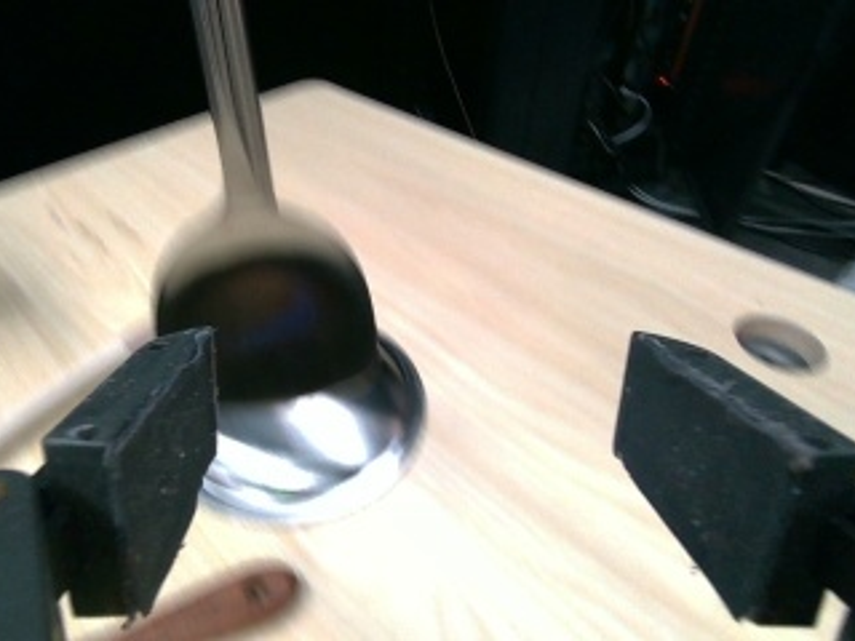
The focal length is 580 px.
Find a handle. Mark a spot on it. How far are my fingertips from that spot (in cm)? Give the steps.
Where the fingertips would meet: at (405, 354), depth ≈ 11.2 cm
Handle: at (220, 33), depth ≈ 19.1 cm
Forward = object depth − fingertip depth = 19.1 − 11.2 = 7.9 cm
Right of the fingertips ≈ -5.5 cm
Down from the fingertips ≈ -10.1 cm
Total distance = √(forward² + right² + down²) = √(7.9² + (-5.5)² + (-10.1)²) = 14.0 cm
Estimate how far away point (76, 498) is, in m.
0.063
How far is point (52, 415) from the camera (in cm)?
32.5
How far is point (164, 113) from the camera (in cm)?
122.1
